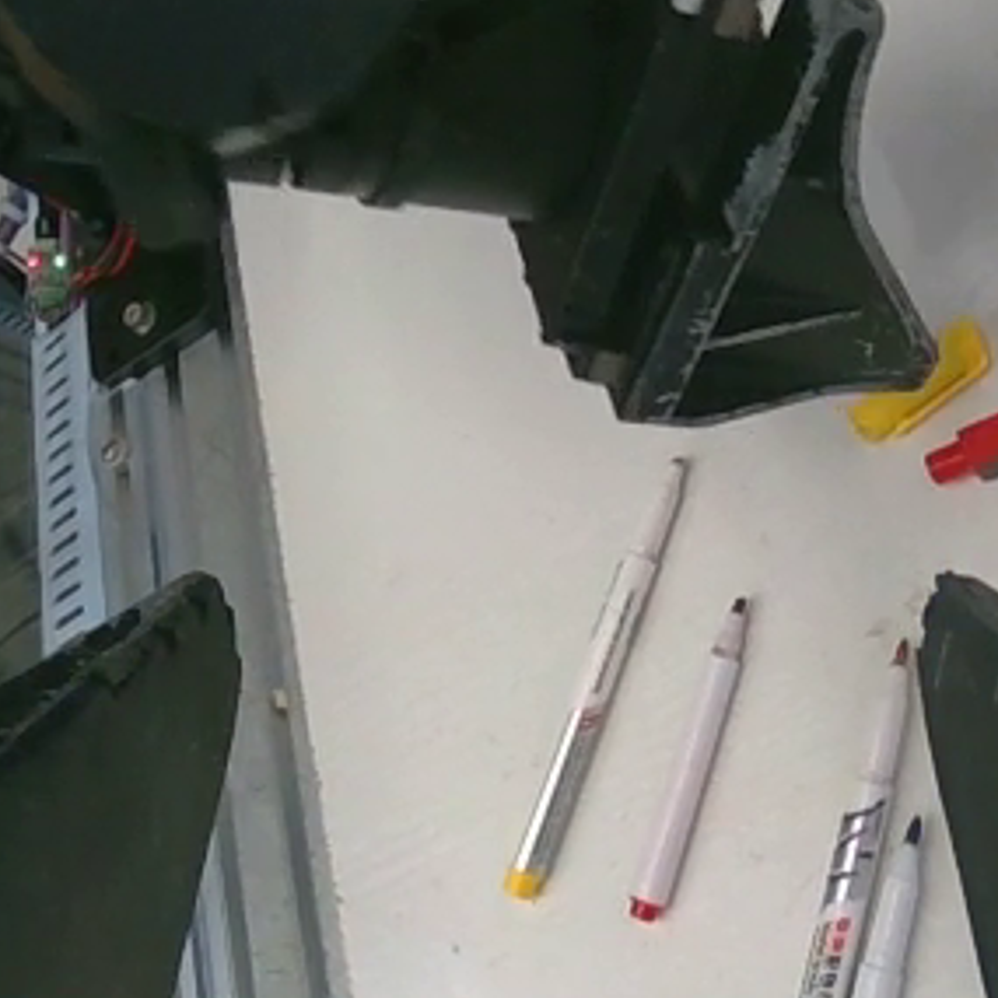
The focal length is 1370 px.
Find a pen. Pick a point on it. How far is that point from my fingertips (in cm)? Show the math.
Where the fingertips would meet: pixel (580, 605), depth ≈ 14.9 cm
Pen: pixel (639, 572), depth ≈ 38.7 cm
Ahead = object depth - fingertip depth = 38.7 - 14.9 = 23.8 cm
Right of the fingertips ≈ 1.4 cm
Down from the fingertips ≈ 1.9 cm
Straight-line distance = sqrt(ahead^2 + right^2 + down^2) = sqrt(23.8^2 + 1.4^2 + 1.9^2) = 23.9 cm
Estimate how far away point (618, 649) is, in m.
0.385
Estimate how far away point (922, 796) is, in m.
0.330
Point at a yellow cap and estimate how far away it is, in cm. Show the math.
Location: (957, 379)
Opposite edges: (864, 436), (982, 337)
Apparent size = sqrt((982 - 864)^2 + (436 - 337)^2) = 154 px
Physical size ≈ 4.0 cm
Depth = focal length * physical size / apparent size = 1370 * 4.0 / 154 = 35.6 cm
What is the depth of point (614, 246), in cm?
26.6
